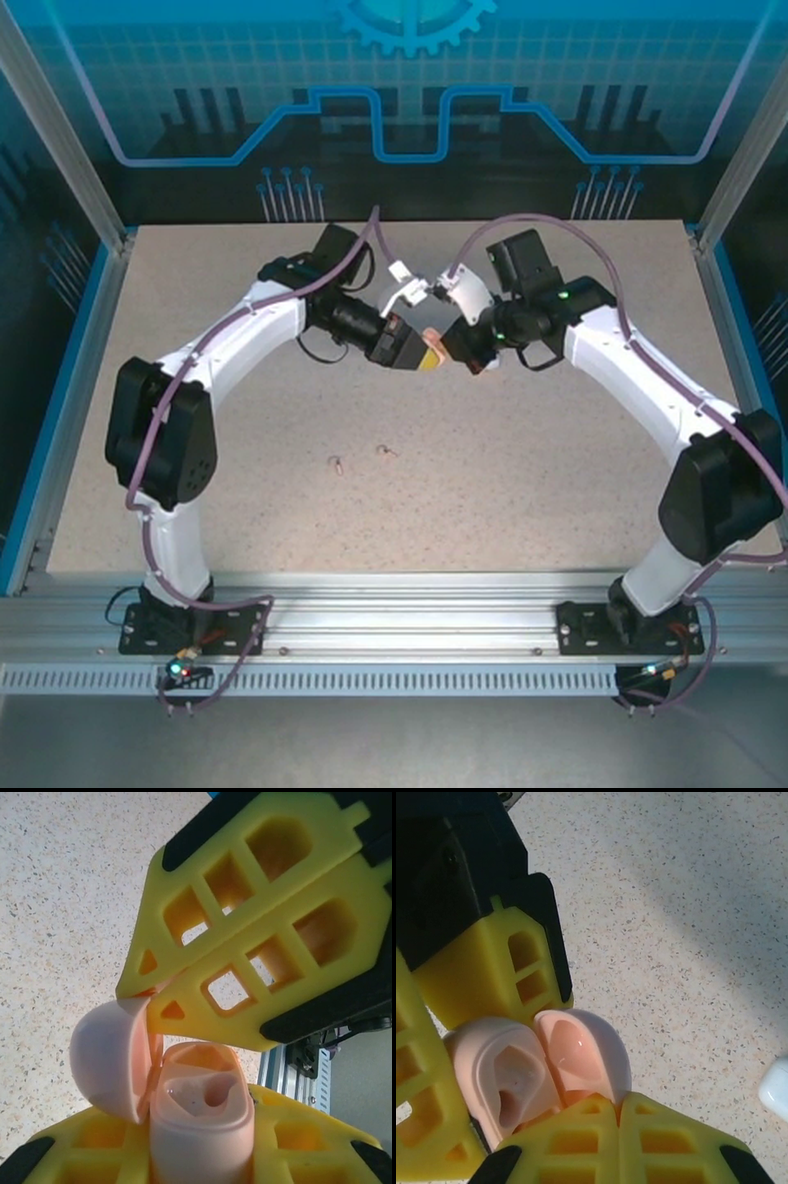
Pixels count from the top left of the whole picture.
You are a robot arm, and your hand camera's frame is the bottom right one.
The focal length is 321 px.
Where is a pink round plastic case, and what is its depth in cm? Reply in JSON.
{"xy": [504, 1086], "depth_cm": 7.8}
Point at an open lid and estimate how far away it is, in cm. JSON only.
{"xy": [584, 1053], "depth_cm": 8.1}
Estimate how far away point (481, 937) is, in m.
0.076
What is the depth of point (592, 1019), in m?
0.081
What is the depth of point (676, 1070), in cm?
27.6
